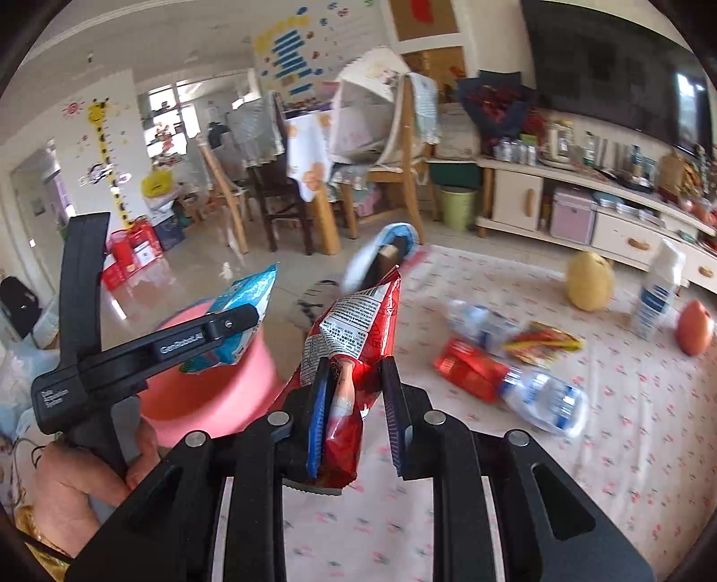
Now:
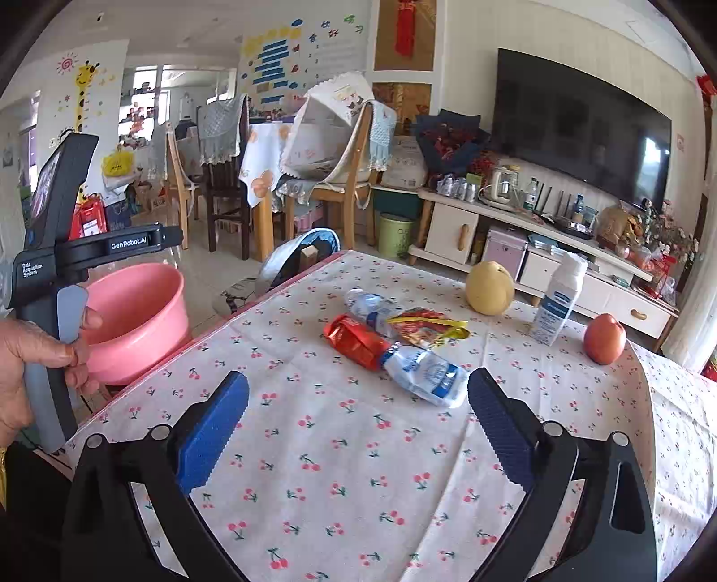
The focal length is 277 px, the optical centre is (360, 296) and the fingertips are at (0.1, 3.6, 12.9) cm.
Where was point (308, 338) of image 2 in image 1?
[416, 371]
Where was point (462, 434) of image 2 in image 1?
[578, 460]
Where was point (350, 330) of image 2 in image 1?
[464, 360]
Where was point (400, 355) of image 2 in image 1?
[522, 385]
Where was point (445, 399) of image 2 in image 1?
[565, 429]
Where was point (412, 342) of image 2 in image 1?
[526, 361]
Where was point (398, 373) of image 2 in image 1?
[520, 405]
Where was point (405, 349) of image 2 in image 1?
[524, 375]
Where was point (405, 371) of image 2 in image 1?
[527, 403]
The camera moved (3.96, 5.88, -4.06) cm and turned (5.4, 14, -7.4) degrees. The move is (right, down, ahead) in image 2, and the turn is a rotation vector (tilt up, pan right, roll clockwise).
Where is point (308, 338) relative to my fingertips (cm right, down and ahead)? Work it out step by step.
In image 1: (416, 371)
Lens distortion: small
With the camera's turn undone = (416, 371) rotated by (-5.4, -14, 7.4) degrees = (336, 401)
Parallax in y = 401 - 338 = 63 px
Pixels from centre = 401 - 296 = 105 px
Depth = (focal length * move down - pixels from centre * move ahead) / parallax = (277 * 5.88 - 105 * (-4.06)) / 63 = (1628.76 - (-426.3)) / 63 = 2055.06 / 63 = 32.6 cm
Right of the camera: about -6.3 cm
Down from the camera: about 5.1 cm
Offset = (right, down, depth) - fingertips = (-6.3, 5.1, 32.6) - (0.1, 3.6, 12.9) = (-6.4, 1.5, 19.7) cm
If I closed now, would that point be between the fingertips? no
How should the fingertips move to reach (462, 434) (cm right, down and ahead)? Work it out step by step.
In image 1: (578, 460)
Lens distortion: too large to triangulate
Depth: about 22.0 cm
Right of the camera: about 9.4 cm
Down from the camera: about 12.8 cm
Offset = (right, down, depth) - fingertips = (9.4, 12.8, 22.0) - (0.1, 3.6, 12.9) = (9.3, 9.2, 9.1) cm
If I closed now, would that point be between the fingertips? no
